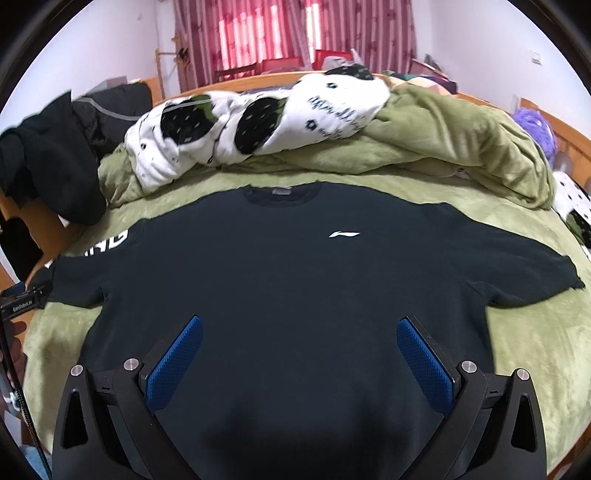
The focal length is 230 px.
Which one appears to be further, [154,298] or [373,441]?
[154,298]

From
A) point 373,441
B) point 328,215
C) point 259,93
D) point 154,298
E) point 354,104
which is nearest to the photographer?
point 373,441

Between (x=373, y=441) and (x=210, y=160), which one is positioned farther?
(x=210, y=160)

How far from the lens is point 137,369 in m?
0.06

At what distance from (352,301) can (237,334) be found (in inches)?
5.65

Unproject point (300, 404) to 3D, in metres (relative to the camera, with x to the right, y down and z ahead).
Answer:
(0.000, 0.149, 0.185)

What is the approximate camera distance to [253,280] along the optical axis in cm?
30.5

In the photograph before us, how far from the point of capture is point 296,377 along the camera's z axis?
0.682 ft

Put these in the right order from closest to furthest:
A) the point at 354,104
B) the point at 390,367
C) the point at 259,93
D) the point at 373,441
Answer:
the point at 373,441 < the point at 390,367 < the point at 354,104 < the point at 259,93

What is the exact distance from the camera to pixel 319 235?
36.2cm

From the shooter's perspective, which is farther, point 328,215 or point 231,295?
point 328,215

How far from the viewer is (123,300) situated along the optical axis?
0.27 meters

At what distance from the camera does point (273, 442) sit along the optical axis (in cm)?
15.6

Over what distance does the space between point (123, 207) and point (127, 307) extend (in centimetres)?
41.7

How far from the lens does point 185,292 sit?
0.953 ft

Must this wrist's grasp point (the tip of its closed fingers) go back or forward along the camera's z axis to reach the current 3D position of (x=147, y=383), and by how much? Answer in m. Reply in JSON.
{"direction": "back", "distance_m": 0.073}

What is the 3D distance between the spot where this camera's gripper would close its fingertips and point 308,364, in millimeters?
120

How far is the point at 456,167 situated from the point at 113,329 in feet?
2.83

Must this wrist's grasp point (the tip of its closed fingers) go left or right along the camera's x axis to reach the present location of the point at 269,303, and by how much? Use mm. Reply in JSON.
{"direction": "left", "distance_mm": 40}

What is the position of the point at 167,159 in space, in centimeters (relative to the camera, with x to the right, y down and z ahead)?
(-34.9, -24.2, 48.9)

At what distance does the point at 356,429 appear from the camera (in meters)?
0.16

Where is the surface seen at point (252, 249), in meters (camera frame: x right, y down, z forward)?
(-0.074, -0.003, 0.348)

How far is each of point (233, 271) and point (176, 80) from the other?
2522mm

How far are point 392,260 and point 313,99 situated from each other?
1.267 ft

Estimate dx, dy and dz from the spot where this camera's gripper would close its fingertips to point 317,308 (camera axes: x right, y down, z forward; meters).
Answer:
(0.020, 0.032, 0.139)

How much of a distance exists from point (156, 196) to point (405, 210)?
0.63 metres

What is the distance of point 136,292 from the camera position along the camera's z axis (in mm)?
286
